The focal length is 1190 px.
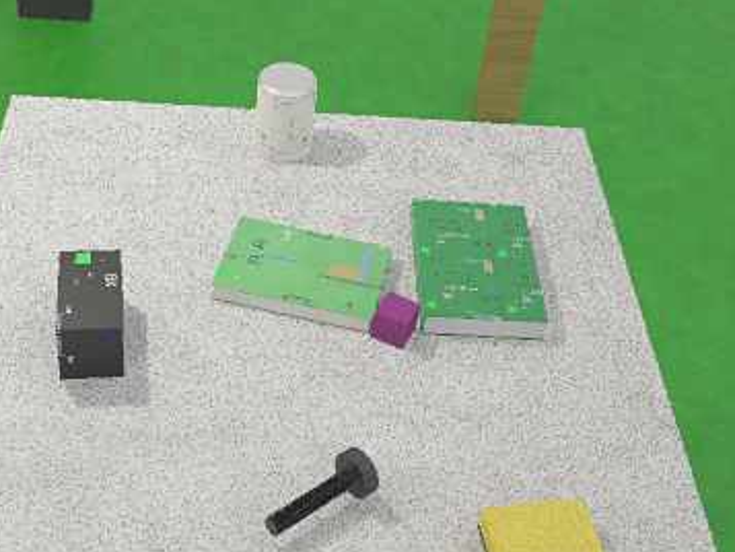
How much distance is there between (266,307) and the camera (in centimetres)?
132.8

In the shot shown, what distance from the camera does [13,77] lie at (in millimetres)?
2833

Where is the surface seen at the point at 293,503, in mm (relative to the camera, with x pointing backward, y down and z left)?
(-1105, 209, 69)

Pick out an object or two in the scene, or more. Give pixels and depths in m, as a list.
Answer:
- book (476,270): 1.373 m
- box (89,314): 1.195 m
- block (394,320): 1.285 m

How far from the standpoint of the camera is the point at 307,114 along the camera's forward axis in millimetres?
1487

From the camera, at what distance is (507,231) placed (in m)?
1.43

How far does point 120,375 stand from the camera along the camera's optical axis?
4.045 ft

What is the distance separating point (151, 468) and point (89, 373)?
0.13 meters

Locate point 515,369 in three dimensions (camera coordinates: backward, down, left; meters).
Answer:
(-1.306, 0.102, -0.161)

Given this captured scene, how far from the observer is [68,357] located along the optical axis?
1202 mm

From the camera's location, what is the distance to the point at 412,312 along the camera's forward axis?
129.8 cm

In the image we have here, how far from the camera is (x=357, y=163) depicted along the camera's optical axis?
5.066 feet

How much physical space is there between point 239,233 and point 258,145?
0.18 metres

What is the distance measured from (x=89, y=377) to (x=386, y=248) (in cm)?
37.7

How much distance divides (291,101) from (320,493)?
1.778 ft
